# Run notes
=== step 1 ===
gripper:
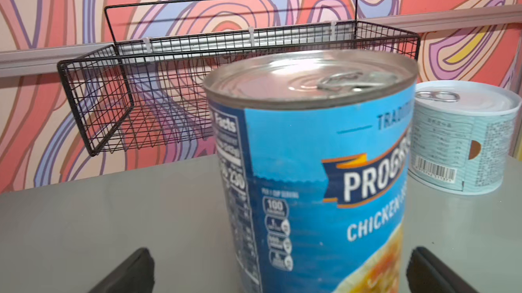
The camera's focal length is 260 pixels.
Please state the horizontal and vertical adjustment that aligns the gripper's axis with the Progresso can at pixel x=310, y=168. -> 0.010m to the right, then 0.037m up
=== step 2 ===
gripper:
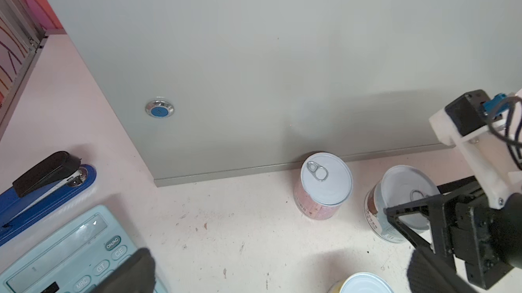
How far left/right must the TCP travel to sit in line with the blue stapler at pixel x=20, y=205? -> 0.320m to the left
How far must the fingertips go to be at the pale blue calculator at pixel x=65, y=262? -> 0.344m
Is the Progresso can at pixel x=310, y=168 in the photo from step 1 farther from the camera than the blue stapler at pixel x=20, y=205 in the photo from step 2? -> no
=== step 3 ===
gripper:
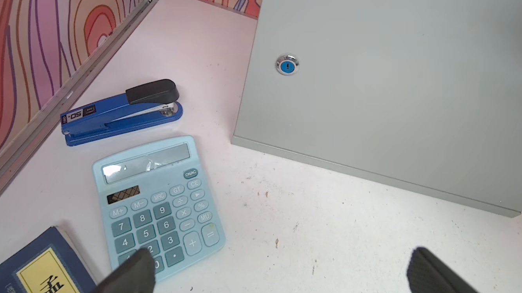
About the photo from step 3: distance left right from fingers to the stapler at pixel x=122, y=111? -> 0.212m to the left
